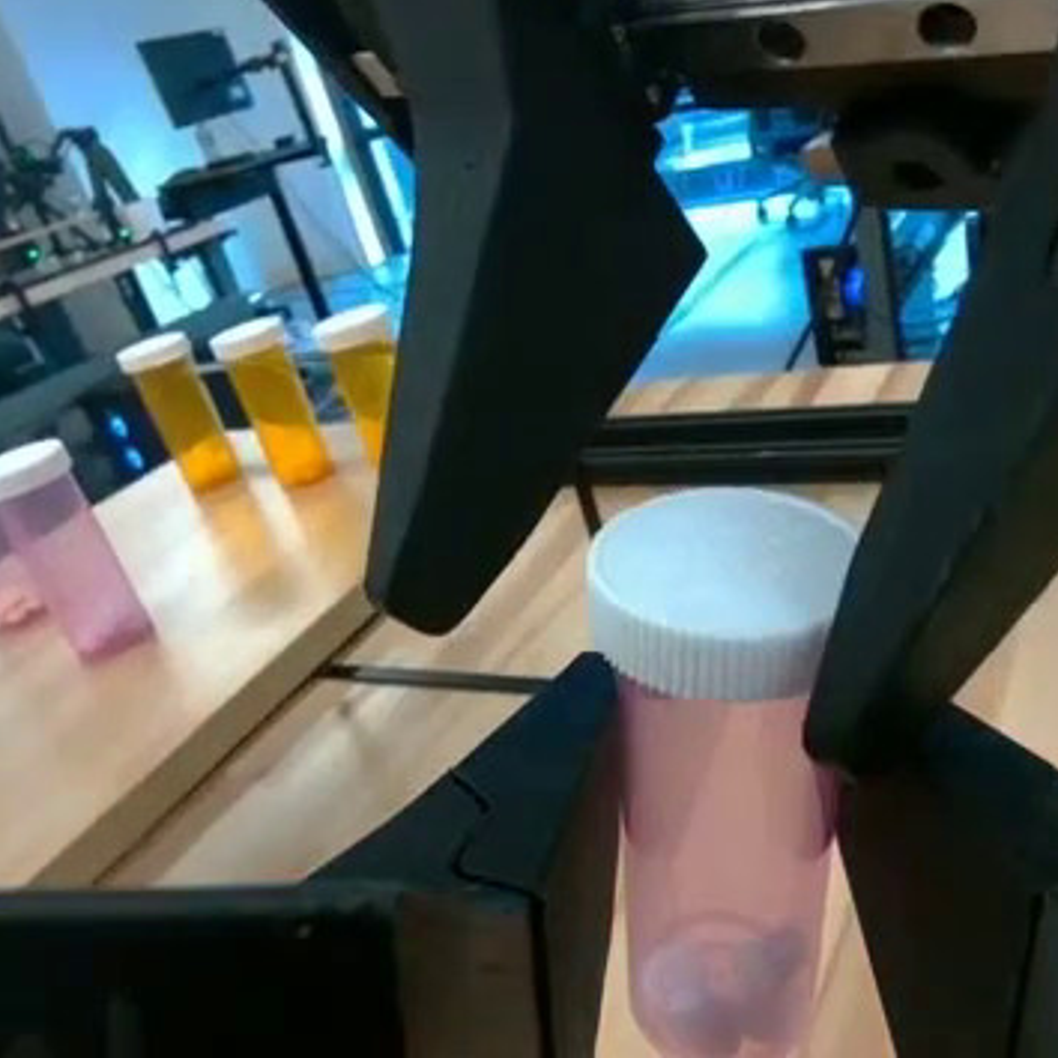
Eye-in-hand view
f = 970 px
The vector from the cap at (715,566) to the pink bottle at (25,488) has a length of 24.8 cm.
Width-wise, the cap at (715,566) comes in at 2.1 cm.
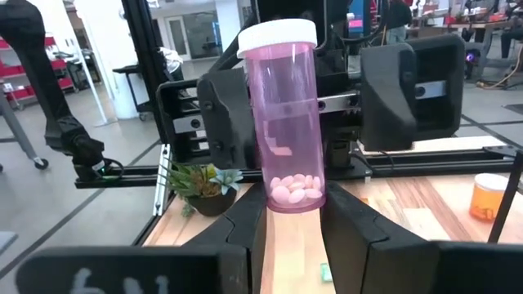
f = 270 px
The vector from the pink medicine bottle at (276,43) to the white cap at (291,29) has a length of 0.6 cm.
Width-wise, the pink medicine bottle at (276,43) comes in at 2.3 cm.
